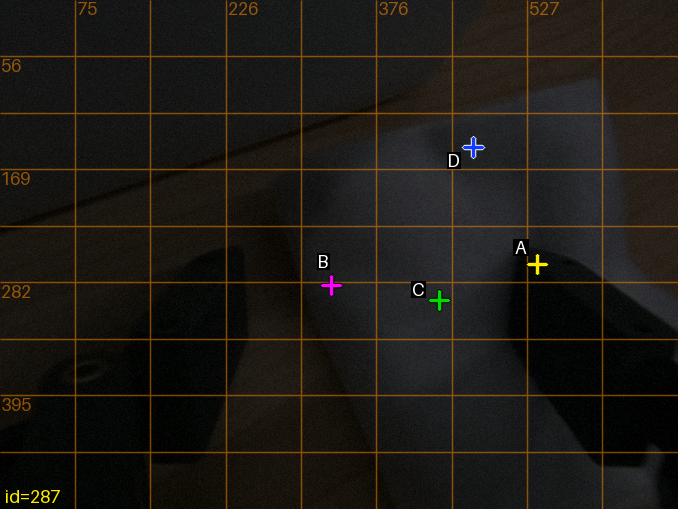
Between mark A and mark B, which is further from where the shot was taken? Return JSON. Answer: {"result": "mark B"}
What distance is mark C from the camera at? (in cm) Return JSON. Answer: {"result_cm": 10.6}
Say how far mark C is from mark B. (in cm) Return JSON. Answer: {"result_cm": 3.0}
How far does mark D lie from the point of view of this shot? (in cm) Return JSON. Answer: {"result_cm": 12.7}
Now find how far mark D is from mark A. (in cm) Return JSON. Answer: {"result_cm": 4.4}
